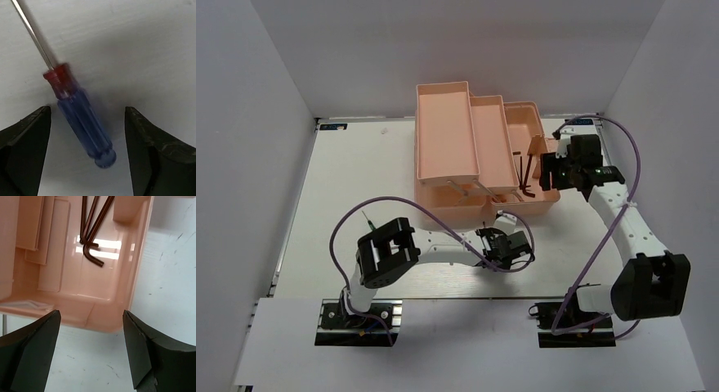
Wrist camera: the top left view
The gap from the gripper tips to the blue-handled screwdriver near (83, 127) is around 0.4 in.
